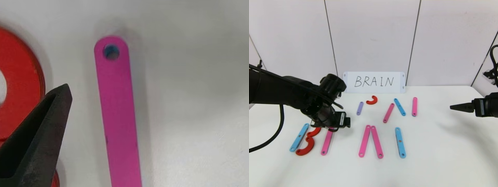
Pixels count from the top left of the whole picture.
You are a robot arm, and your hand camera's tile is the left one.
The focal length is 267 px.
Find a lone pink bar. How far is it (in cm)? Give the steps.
Location: (120, 130)
Edges: (104, 134), (136, 130)
Apparent size = √((136 - 104)² + (134 - 130)²) = 32 px
Physical size ≈ 2.0 cm
Depth = focal length × physical size / apparent size = 267 × 2.0 / 32 = 16.7 cm
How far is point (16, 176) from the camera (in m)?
0.074
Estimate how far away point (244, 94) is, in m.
0.171
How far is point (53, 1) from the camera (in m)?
0.153
